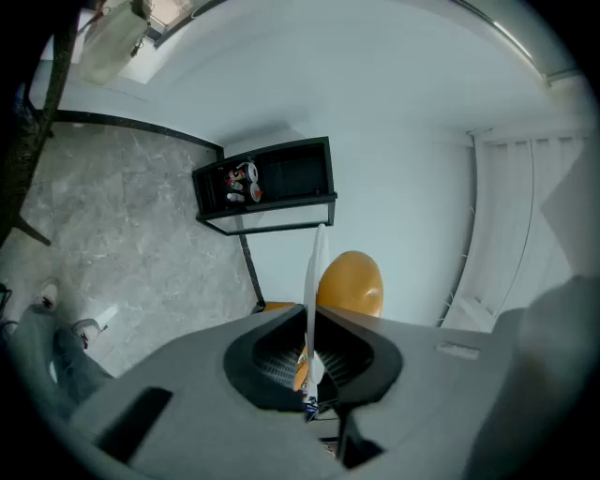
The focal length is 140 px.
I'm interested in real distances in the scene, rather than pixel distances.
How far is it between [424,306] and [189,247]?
2949 mm

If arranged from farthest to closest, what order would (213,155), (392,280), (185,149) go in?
(392,280) > (213,155) > (185,149)

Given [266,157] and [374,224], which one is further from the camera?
[374,224]

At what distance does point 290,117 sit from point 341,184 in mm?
728

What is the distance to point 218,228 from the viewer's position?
120.2cm

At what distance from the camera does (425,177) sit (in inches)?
43.61

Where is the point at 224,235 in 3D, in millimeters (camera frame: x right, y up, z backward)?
(-787, 31, -1320)

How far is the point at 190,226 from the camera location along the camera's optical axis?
946mm

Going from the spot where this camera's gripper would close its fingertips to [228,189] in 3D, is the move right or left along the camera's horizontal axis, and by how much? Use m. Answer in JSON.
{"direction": "left", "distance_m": 0.607}

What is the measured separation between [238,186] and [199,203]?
1.191 feet

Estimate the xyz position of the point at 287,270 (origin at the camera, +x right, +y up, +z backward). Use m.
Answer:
(-0.180, -0.373, -1.632)

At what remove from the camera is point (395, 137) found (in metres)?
1.011

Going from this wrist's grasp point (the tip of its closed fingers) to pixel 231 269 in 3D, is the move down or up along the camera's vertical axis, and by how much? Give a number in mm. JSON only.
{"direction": "down", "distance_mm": 275}

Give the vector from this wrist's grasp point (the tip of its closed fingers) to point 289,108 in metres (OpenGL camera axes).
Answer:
(-0.100, 0.953, -0.656)

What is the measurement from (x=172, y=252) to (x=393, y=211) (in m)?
1.925

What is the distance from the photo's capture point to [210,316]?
1.072 meters

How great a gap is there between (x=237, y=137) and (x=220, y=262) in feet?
3.892

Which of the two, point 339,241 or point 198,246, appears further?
point 339,241

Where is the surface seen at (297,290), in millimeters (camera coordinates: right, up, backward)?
(-63, -650, -1725)

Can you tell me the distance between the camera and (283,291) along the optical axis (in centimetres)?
176.1

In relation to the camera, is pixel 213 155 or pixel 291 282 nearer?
pixel 213 155

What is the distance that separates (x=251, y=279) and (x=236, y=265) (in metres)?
0.358

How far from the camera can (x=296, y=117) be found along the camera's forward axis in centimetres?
91.4

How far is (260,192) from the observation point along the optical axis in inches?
41.95

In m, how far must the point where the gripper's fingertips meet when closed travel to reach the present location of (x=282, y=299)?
1.898

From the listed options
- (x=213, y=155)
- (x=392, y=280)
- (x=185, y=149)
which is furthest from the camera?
(x=392, y=280)

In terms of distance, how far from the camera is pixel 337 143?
3.660 feet
